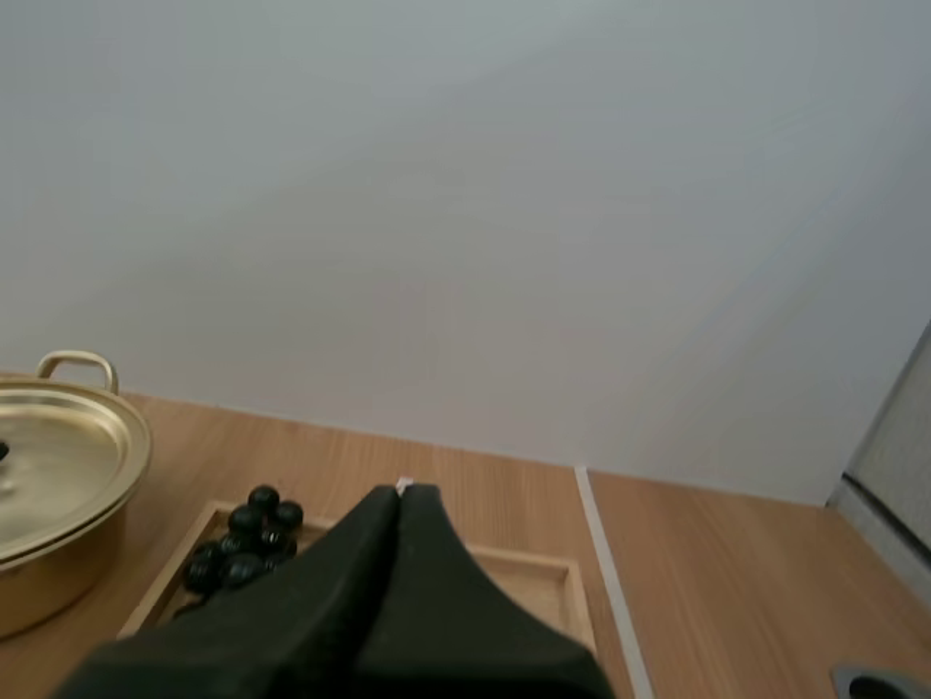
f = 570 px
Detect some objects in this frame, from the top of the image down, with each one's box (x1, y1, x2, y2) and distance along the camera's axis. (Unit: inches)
1. gold pot lid: [0, 351, 151, 564]; 13.1 in
2. wooden tray: [119, 501, 596, 652]; 15.5 in

